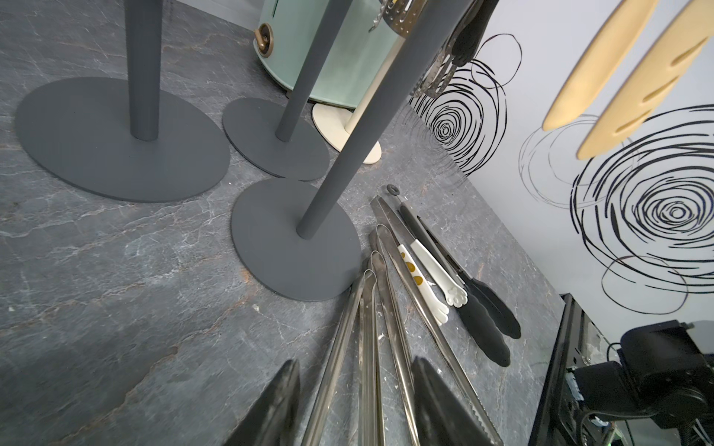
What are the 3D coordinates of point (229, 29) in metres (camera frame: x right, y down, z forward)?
(-0.208, -0.305, 0.414)

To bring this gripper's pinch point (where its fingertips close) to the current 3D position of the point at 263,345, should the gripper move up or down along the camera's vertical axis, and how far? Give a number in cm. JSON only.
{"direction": "down", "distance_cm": 3.3}

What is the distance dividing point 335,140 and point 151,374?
338 millimetres

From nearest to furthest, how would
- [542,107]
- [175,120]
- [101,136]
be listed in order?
[101,136]
[175,120]
[542,107]

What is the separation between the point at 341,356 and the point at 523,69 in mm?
739

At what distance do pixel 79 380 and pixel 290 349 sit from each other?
0.12m

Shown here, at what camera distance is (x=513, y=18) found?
1.986 feet

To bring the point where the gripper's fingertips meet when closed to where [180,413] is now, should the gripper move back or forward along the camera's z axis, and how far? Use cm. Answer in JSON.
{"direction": "forward", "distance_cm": 4.8}

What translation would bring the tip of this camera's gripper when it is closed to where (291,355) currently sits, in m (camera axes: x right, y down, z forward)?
(-0.049, 0.044, 0.098)

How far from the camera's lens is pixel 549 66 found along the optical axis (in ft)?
1.87

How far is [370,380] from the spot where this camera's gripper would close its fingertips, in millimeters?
140

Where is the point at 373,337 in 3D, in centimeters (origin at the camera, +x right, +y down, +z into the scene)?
(1.8, 10.0, 23.8)

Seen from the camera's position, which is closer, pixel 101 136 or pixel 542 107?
pixel 101 136

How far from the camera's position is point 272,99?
0.37 m

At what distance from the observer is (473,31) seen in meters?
0.27

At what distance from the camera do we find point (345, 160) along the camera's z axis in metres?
0.19

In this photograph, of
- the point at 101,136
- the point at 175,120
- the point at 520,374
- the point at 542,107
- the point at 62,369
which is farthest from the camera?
the point at 542,107

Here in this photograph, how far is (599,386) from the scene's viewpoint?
1.109 feet

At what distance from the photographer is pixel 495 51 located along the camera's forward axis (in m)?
0.64

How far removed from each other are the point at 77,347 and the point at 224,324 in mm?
72

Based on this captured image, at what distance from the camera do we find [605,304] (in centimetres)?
56.5

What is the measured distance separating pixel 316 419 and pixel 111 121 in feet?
0.90

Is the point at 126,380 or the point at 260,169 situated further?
the point at 260,169

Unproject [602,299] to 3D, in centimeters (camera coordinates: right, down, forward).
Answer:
(56.5, 15.7, 56.7)

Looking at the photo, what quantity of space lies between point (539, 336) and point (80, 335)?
21.82 inches

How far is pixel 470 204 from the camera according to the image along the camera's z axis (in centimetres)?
57.9
